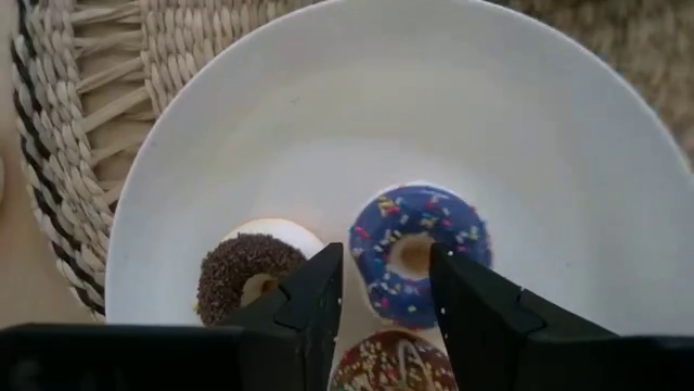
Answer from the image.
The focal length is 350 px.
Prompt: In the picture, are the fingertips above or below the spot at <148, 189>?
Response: Below.

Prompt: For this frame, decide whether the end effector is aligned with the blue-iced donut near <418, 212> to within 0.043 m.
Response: Yep.

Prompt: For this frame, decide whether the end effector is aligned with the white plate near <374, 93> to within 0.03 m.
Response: Nope.

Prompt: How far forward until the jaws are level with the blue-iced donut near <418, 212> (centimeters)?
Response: 0.8 cm.

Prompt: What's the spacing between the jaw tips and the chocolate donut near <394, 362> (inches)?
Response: 1.3 in.

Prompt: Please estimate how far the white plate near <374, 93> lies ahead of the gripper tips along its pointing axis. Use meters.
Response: 0.046 m.

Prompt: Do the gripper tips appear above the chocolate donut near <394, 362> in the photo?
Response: Yep.

